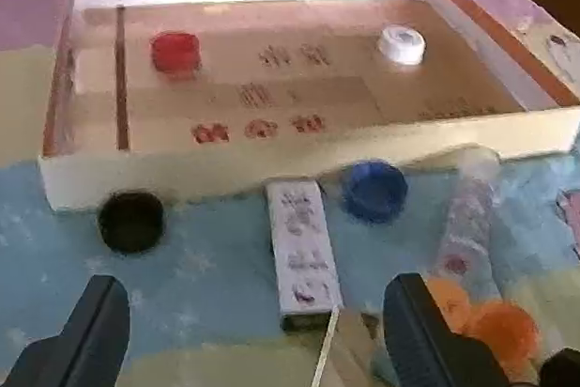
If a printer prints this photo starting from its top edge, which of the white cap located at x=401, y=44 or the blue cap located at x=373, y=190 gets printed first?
the white cap

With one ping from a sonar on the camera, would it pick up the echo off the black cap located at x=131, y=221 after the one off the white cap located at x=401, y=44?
no

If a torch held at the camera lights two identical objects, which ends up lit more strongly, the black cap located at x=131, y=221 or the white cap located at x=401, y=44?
the black cap

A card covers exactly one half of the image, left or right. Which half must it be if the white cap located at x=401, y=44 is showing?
left

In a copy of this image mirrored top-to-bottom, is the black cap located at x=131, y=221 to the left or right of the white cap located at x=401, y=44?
left

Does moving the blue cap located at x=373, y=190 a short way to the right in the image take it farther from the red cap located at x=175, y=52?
yes

